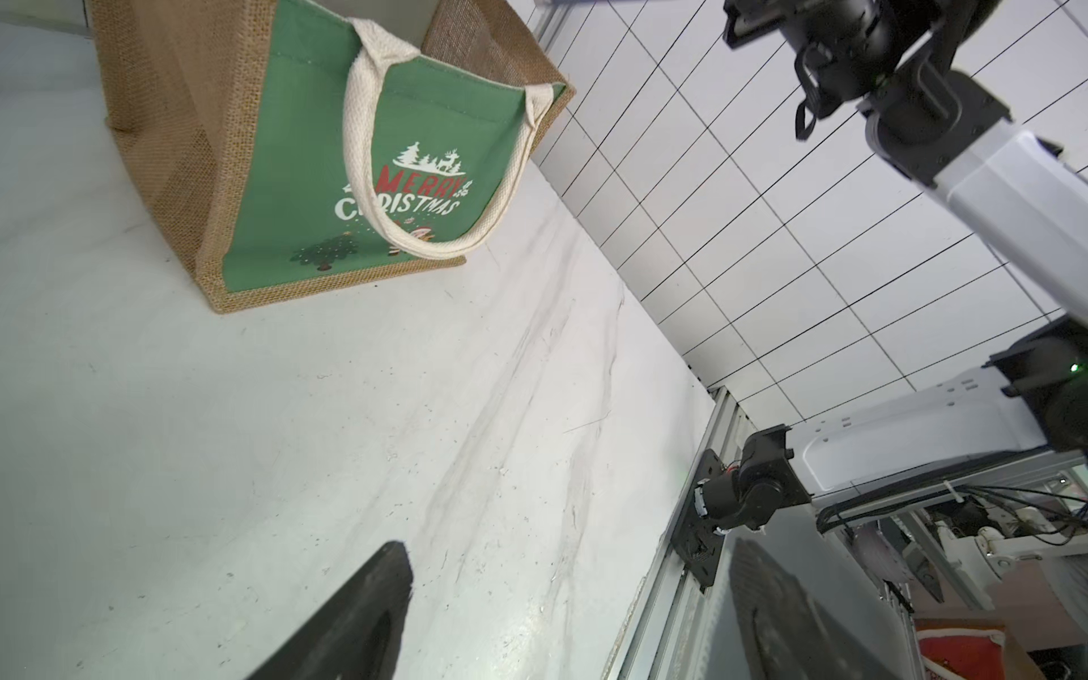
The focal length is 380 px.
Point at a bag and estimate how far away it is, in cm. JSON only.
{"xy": [326, 157], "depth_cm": 23.6}
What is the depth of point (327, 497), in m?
0.273
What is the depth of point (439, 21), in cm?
38.6
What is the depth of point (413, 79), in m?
0.215
